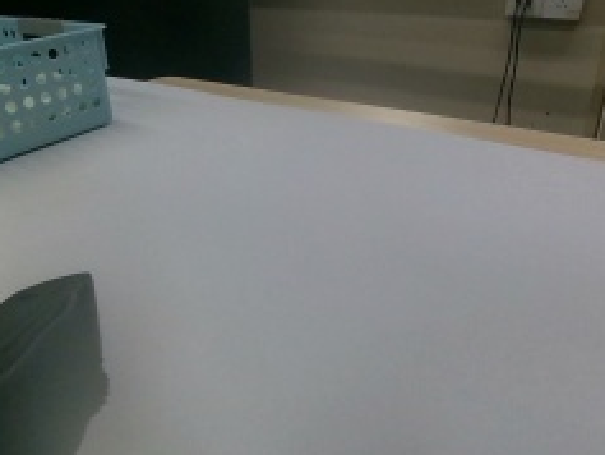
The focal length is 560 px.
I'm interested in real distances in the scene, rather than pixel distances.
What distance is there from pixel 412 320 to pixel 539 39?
51.99 inches

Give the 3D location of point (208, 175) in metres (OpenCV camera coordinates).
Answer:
(-0.066, -0.036, 0.396)

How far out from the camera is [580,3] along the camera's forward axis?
1.260 metres

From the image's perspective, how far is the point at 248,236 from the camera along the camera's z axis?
0.315 metres

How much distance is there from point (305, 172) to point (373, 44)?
4.225 feet

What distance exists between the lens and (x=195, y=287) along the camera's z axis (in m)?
0.272

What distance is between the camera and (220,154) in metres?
0.430

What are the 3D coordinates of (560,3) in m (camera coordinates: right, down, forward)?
(0.591, -0.511, 1.280)

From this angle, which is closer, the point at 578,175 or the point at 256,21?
the point at 578,175

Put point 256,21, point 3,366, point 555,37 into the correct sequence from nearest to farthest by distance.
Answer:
1. point 3,366
2. point 555,37
3. point 256,21

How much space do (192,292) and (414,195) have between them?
6.23 inches

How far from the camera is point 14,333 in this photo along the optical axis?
69 mm

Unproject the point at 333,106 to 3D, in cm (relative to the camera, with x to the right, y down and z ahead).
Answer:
(3.3, -13.0, 60.5)

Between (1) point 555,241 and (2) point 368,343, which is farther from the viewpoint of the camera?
(1) point 555,241

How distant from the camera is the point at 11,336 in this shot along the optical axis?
6.8 centimetres

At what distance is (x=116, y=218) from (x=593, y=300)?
0.268 m

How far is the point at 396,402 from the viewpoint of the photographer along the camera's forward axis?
0.667ft

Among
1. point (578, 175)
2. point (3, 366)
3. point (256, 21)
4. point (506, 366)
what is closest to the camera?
point (3, 366)

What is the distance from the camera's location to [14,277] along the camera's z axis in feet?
0.960

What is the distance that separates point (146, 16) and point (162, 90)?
64.6cm

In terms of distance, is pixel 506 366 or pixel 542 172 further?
pixel 542 172

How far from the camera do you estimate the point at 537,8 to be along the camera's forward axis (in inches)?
51.39

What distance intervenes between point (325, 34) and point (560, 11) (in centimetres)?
63.8
